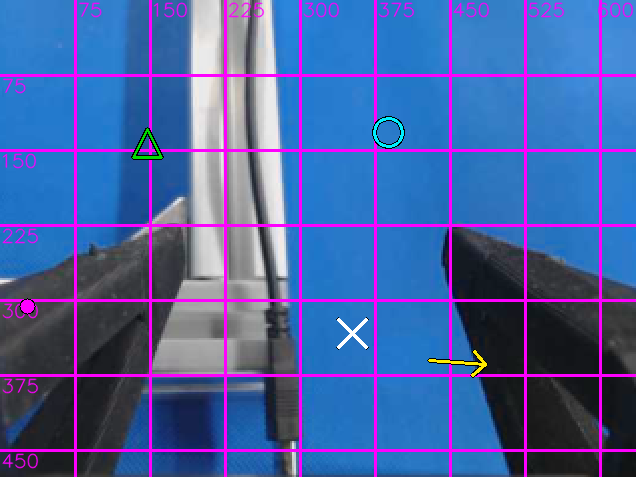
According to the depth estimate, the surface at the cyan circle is 0.308 m from the camera.
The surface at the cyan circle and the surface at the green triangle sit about 0.096 m from each other.
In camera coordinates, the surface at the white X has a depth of 0.267 m.
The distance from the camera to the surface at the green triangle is 0.280 m.
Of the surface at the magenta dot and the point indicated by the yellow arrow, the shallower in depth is the surface at the magenta dot.
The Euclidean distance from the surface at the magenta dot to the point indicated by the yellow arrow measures 0.080 m.
